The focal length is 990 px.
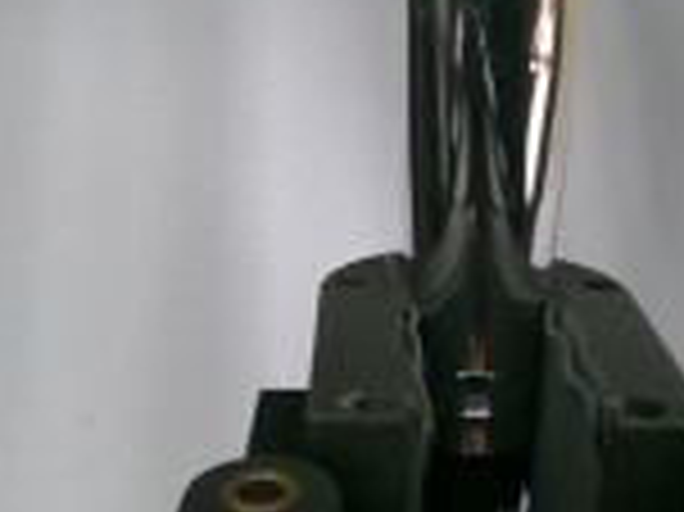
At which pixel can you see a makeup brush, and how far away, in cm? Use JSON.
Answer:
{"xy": [491, 61], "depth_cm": 8.2}

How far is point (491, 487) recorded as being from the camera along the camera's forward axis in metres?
0.09

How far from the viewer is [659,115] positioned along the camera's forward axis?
19.0 cm

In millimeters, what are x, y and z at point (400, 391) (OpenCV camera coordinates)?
(5, 10, 75)

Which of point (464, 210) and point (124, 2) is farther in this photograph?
point (124, 2)

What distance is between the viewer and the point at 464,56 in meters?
0.08

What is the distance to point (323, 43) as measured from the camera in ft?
0.66

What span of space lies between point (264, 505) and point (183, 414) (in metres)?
0.11

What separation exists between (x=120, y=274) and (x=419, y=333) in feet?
0.34

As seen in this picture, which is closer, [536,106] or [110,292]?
[536,106]

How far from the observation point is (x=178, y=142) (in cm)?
19.3

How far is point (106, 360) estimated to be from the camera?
0.578ft

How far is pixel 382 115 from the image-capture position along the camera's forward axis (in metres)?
0.19

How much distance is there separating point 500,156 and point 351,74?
11.7 cm

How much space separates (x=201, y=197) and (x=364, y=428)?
12.2 centimetres

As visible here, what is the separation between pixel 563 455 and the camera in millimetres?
79

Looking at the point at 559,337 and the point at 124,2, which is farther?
the point at 124,2

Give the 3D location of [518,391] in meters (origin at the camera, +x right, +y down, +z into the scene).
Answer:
(0.016, 0.012, 0.088)
